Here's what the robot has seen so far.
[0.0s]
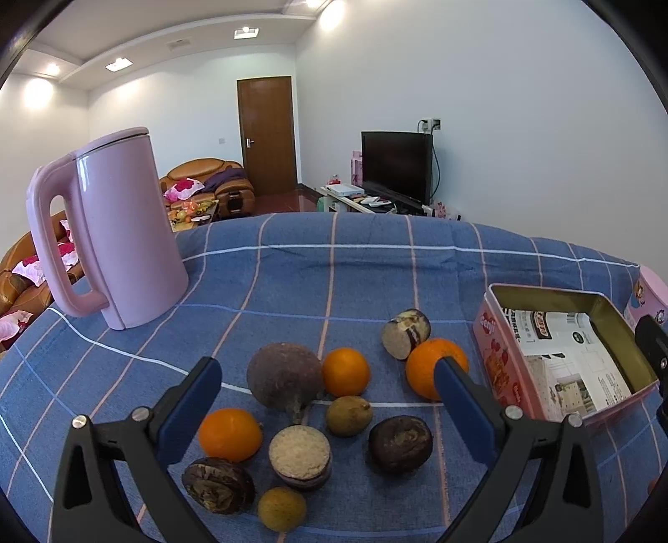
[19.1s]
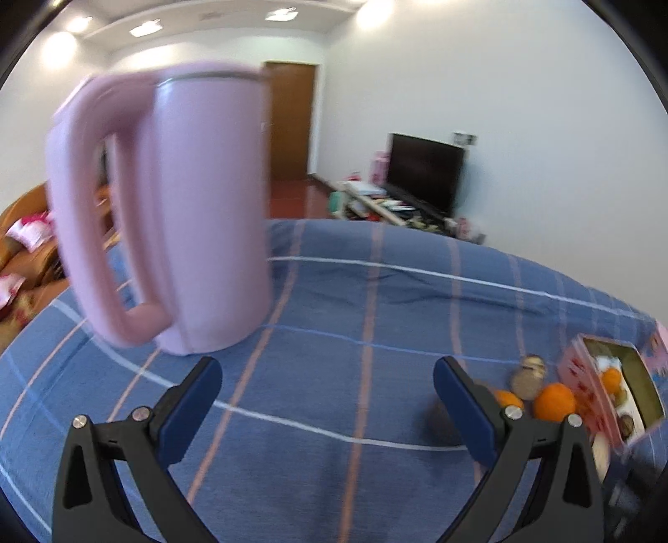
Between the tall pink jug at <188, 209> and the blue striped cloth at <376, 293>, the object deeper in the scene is the blue striped cloth.
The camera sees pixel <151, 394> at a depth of 5.8 inches.
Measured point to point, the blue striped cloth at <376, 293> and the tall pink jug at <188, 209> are 7.5 inches apart.
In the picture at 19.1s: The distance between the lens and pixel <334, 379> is 7.2 inches.
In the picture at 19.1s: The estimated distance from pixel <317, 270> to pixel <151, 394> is 8.0 inches.
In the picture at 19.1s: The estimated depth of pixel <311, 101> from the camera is 129.8 inches.
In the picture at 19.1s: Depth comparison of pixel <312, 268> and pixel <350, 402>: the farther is pixel <312, 268>.
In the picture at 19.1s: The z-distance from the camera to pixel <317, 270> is 10.8 inches.
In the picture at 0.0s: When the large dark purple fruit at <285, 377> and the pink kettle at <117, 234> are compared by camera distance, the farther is the pink kettle.
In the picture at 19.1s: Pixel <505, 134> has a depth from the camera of 38.3 inches.
